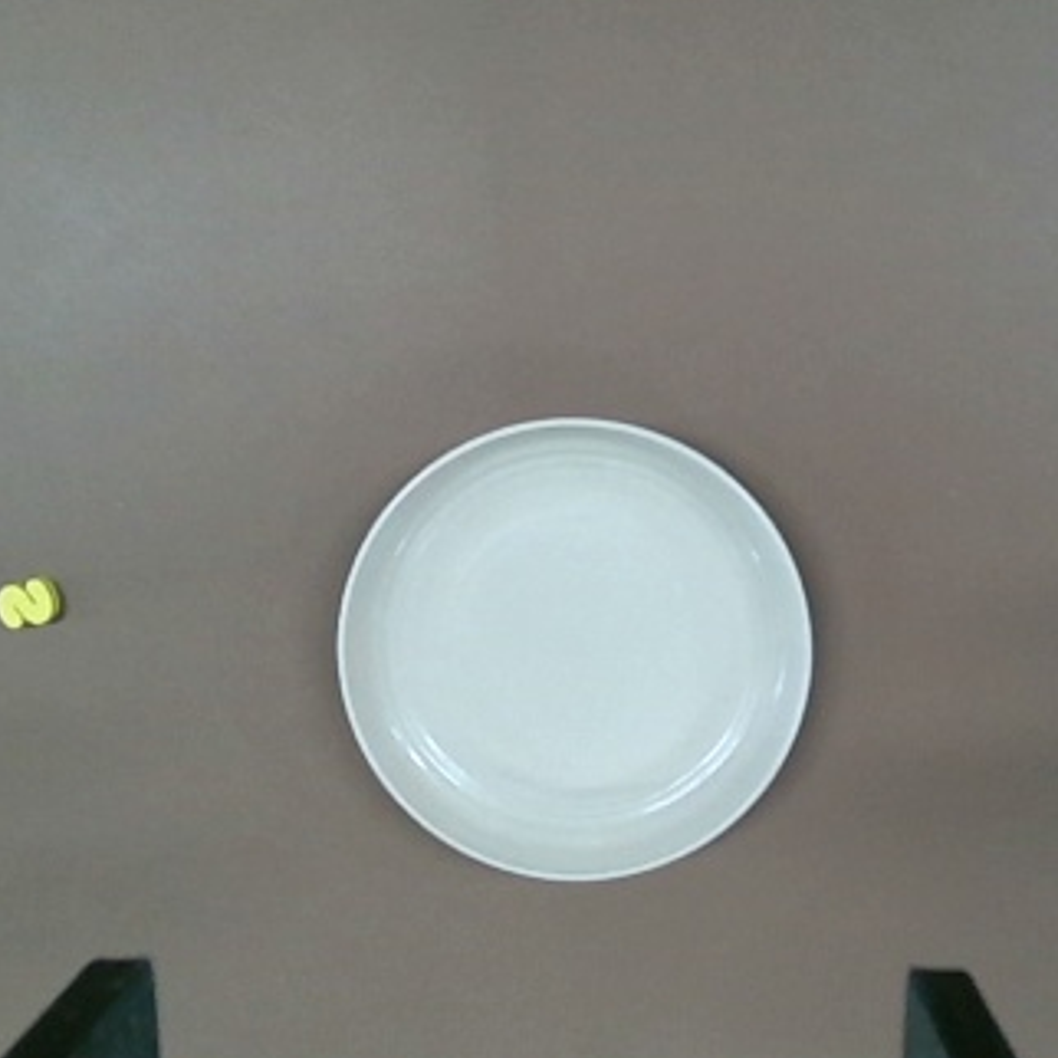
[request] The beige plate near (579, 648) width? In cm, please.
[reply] Just about 20.0 centimeters.
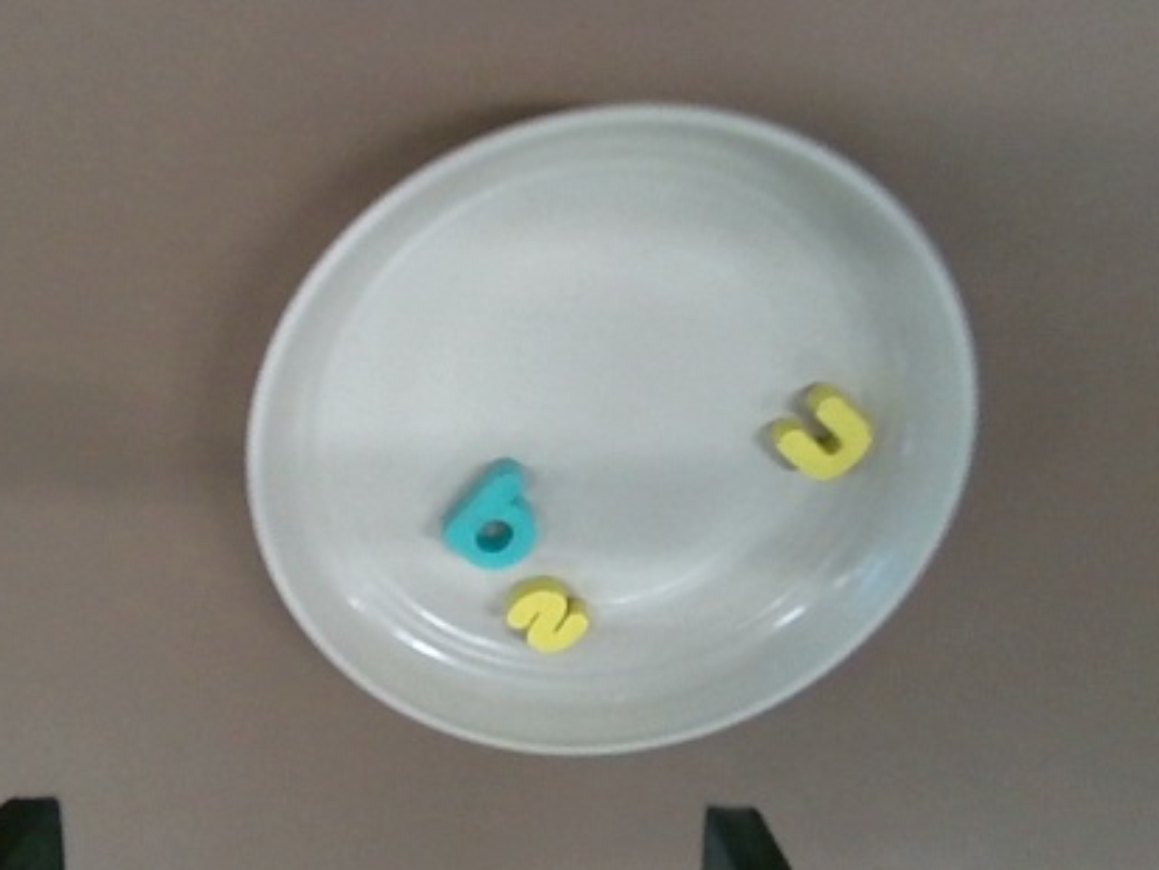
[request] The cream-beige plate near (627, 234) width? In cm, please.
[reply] Just about 19.8 centimeters.
